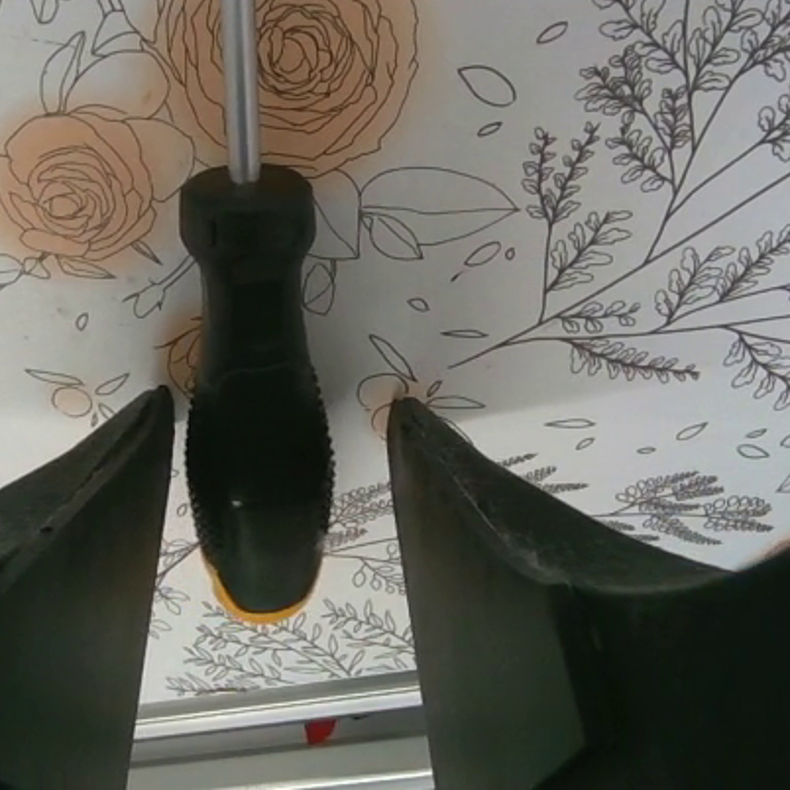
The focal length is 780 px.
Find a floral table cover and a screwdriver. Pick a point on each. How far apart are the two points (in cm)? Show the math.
Floral table cover: at (677, 83), depth ≈ 11.6 cm
Screwdriver: at (254, 340), depth ≈ 12.3 cm
Difference across the image ≈ 7.5 cm
Depth difference = 12.3 − 11.6 = 0.7 cm
Straight-line distance = √(difference across the image² + depth difference²) = √(7.5² + 0.7²) = 7.5 cm
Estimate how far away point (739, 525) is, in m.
0.162
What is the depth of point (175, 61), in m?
0.116
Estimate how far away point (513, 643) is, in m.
0.067
